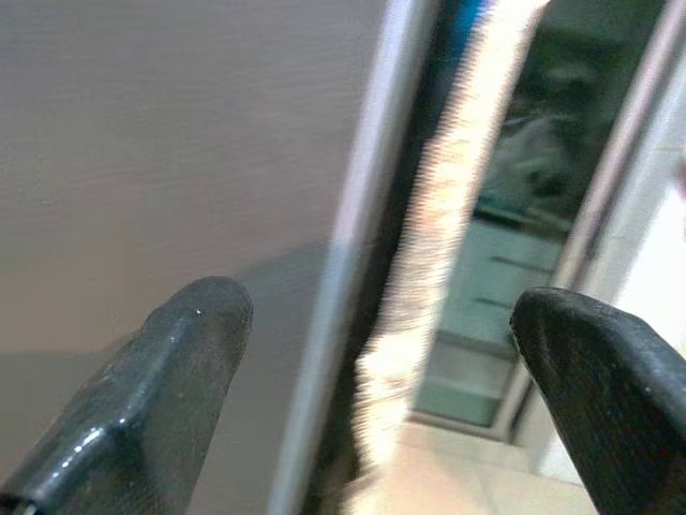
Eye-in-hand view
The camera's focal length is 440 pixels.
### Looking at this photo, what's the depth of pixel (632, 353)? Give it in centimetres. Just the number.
6.5

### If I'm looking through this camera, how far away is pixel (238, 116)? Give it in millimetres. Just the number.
149

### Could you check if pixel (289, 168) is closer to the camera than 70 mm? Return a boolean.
False

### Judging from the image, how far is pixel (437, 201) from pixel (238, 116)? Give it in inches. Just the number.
3.0

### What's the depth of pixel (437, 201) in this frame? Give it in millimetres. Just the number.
160

